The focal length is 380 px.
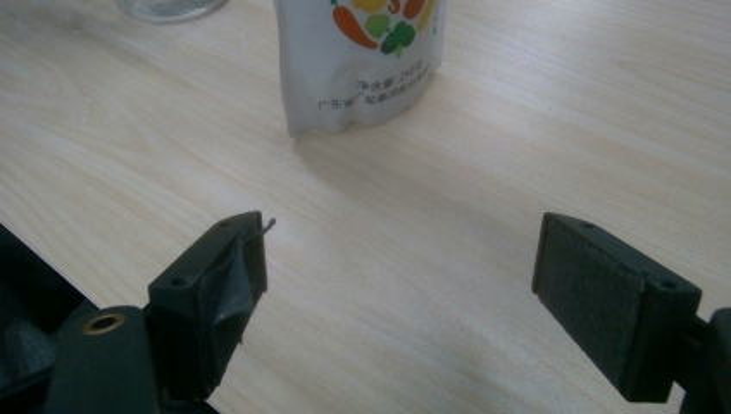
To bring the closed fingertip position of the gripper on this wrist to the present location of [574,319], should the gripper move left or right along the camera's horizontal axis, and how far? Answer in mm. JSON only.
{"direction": "right", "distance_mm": 36}

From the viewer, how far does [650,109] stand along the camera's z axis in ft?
0.631

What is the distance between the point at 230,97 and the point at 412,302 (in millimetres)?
148

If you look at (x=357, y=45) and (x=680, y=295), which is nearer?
(x=680, y=295)

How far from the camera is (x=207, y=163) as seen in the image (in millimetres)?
179

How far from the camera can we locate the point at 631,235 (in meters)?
0.153

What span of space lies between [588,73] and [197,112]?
0.711 feet

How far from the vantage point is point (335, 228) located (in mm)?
156

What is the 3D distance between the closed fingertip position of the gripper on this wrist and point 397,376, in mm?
50

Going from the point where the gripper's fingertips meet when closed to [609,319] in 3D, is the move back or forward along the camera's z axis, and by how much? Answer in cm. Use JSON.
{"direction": "back", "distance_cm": 4.2}

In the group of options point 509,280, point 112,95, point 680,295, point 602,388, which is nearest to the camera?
point 680,295

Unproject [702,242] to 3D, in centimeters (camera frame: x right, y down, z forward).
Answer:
(13.7, 1.4, 15.1)

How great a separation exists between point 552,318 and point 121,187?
19.1 cm

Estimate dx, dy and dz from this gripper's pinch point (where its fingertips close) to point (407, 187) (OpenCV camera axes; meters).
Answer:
(0.010, -0.015, 0.055)

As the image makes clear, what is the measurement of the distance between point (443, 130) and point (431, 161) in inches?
0.86

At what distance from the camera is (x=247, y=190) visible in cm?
16.9

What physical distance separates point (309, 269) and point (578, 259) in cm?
9.6

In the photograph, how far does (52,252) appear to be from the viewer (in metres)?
0.155

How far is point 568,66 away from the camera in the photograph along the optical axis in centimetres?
21.3

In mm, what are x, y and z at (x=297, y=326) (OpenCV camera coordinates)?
(-24, 43, 133)

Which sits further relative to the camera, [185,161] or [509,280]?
[185,161]

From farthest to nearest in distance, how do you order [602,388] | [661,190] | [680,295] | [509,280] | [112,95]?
[112,95] → [661,190] → [509,280] → [602,388] → [680,295]

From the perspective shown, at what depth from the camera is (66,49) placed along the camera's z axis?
0.237 m

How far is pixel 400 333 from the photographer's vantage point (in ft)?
0.428

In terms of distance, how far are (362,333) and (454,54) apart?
170 mm

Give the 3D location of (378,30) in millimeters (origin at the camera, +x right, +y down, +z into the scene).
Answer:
(5, -67, 141)

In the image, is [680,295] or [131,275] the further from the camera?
[131,275]
